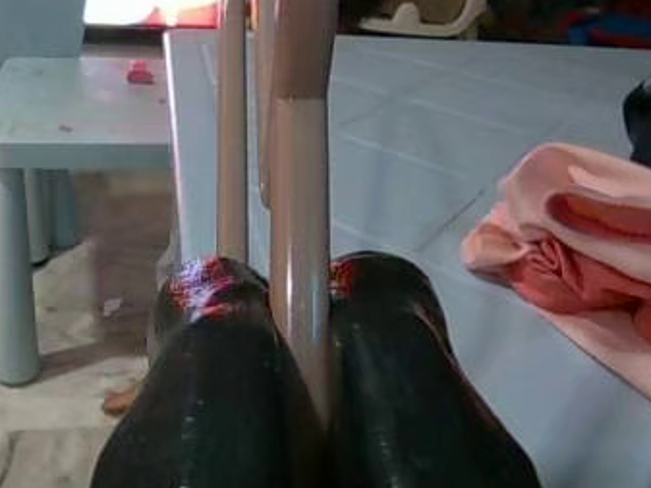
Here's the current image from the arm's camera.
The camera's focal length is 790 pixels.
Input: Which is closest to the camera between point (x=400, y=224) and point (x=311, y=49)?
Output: point (x=311, y=49)
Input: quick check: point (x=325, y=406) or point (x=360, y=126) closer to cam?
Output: point (x=325, y=406)
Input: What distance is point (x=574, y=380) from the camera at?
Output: 267 millimeters
